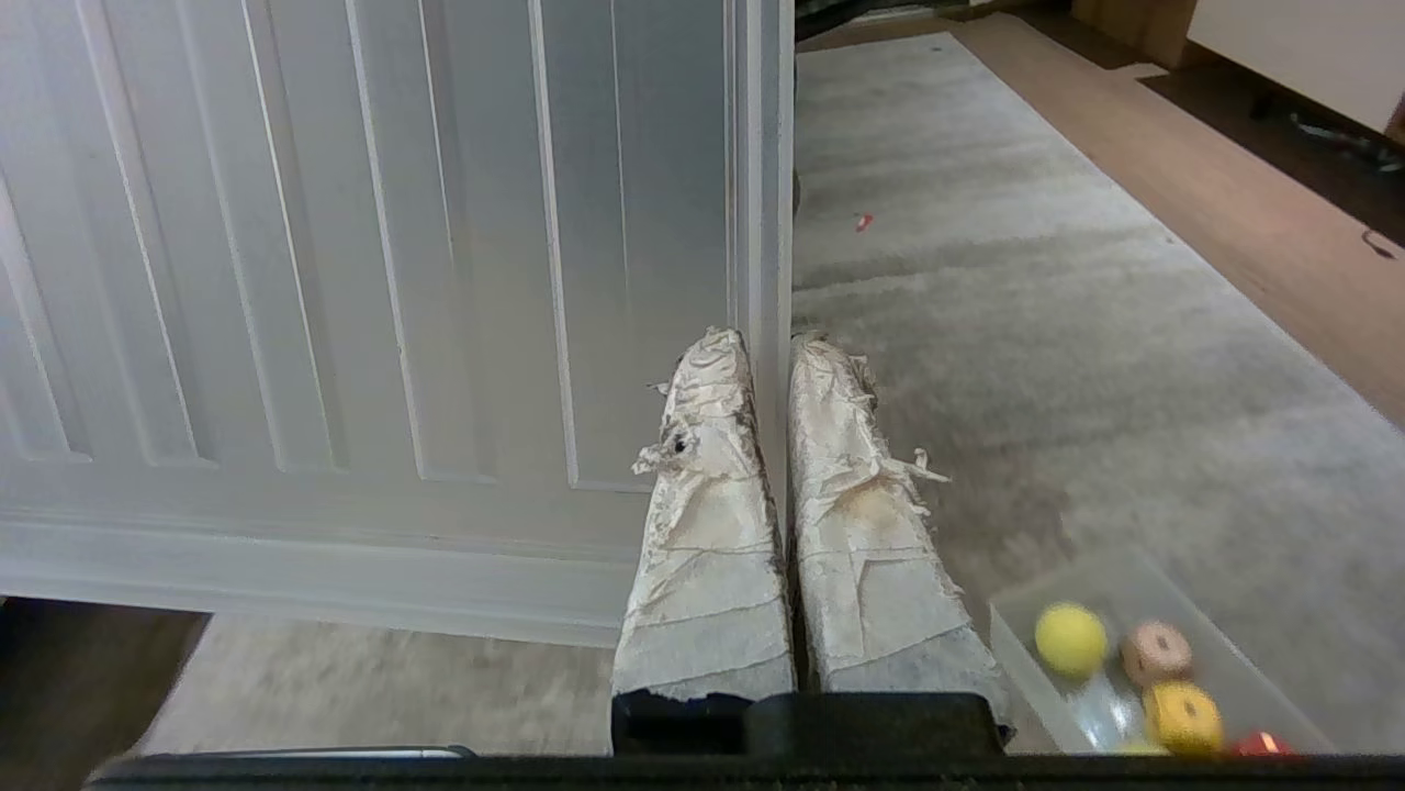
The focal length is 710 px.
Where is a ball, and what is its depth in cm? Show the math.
Position in the image: (1070, 642)
Edges: (1054, 673), (1087, 608)
Span in pixels = √((1087 - 1054)² + (673 - 608)²) = 73 px
Actual span ≈ 7.2 cm
Distance from the camera = focal length × actual span / span in pixels = 710 × 7.2 / 73 = 70.0 cm
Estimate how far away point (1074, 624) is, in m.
0.687
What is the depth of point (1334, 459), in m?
0.864
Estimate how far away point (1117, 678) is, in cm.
69.9
